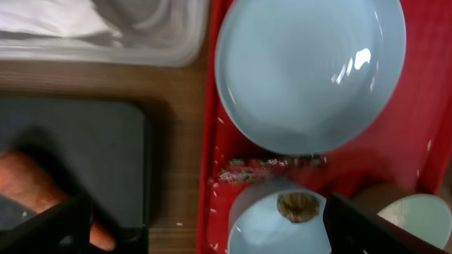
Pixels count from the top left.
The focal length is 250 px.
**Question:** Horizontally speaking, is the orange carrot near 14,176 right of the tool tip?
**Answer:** No.

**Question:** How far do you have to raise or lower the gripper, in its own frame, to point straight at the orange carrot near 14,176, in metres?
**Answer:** 0.065 m down.

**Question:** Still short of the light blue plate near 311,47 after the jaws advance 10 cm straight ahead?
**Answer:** Yes.

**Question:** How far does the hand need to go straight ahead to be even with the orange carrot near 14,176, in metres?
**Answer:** 0.093 m.

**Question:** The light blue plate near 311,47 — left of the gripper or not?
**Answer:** No.

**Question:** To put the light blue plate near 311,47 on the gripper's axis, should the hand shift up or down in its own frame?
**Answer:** Up.

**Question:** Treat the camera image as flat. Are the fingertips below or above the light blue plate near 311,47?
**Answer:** Below.

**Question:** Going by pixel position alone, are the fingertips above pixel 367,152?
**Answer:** No.

